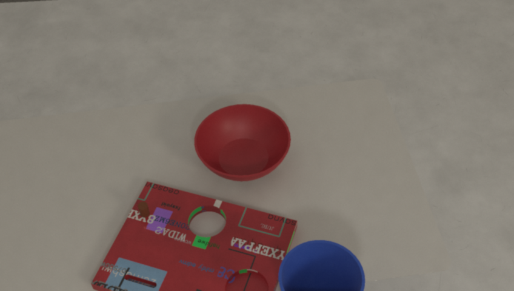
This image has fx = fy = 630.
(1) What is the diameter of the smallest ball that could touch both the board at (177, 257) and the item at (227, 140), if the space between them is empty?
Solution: About 2.9 cm.
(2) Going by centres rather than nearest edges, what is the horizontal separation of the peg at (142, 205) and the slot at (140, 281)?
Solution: About 9.5 cm.
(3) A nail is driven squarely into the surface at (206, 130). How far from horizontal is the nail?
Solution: About 25°.
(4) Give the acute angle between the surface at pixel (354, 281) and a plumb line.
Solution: About 7°.
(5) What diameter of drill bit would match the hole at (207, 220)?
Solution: About 4.8 cm.
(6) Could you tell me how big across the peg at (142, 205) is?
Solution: About 1.2 cm.
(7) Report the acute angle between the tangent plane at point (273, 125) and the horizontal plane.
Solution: About 62°.
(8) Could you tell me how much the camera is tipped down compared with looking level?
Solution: About 50°.
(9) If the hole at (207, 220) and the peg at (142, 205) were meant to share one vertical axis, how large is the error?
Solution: About 8.0 cm.
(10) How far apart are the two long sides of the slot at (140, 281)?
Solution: About 0.7 cm.
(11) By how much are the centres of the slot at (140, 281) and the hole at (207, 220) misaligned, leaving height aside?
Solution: About 11.1 cm.
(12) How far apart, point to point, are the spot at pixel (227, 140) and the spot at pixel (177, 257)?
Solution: About 19.9 cm.
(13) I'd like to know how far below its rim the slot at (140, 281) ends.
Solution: About 1.0 cm.
